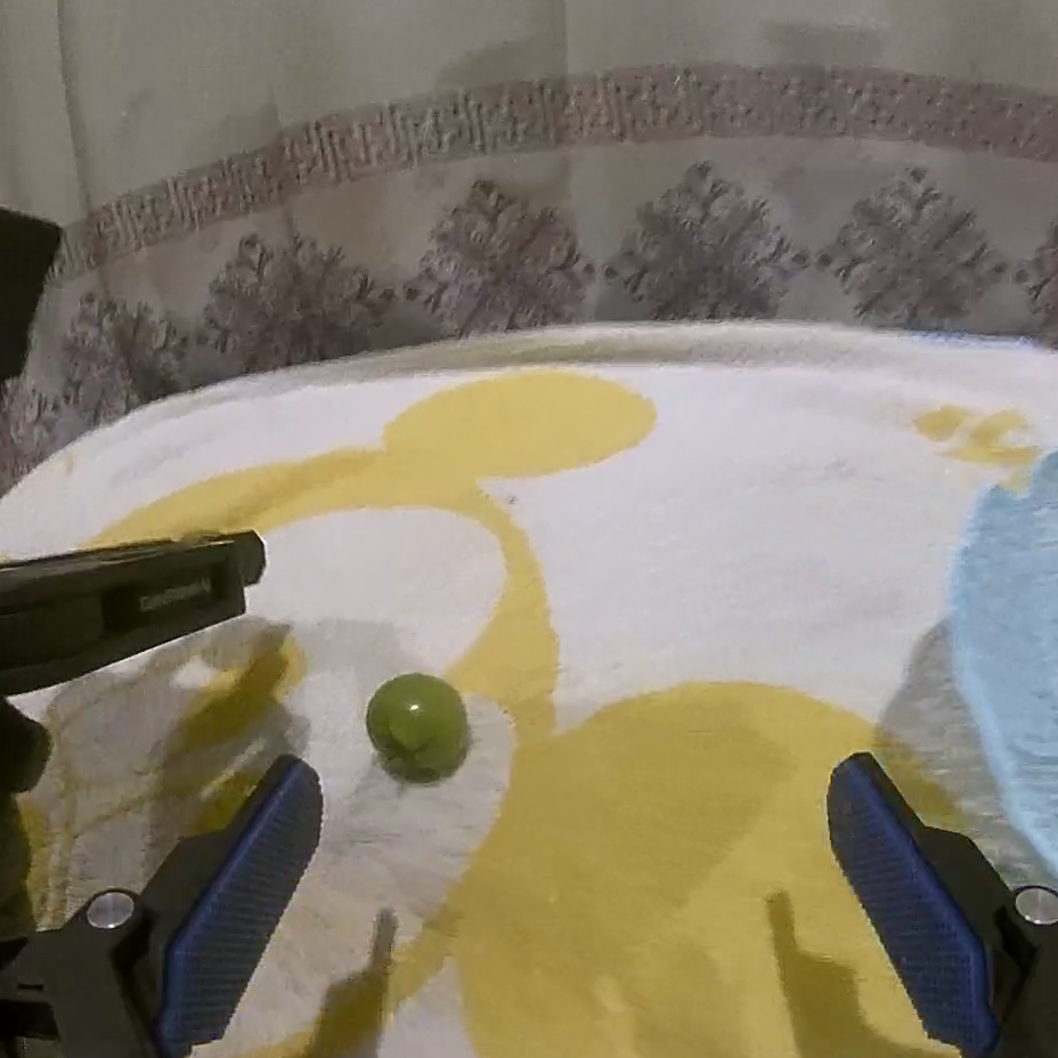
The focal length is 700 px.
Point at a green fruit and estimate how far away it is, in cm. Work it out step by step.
Location: (414, 715)
Opposite edges: (395, 677), (444, 775)
Size in pixels = sqrt((444 - 395)**2 + (775 - 677)**2) = 110 px
Real size ~ 3.1 cm
Depth = focal length * real size / size in pixels = 700 * 3.1 / 110 = 19.7 cm
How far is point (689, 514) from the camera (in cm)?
27.8
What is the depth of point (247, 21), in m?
0.35
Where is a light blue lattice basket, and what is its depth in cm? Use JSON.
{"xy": [1054, 561], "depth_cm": 17.5}
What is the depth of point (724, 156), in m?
0.41
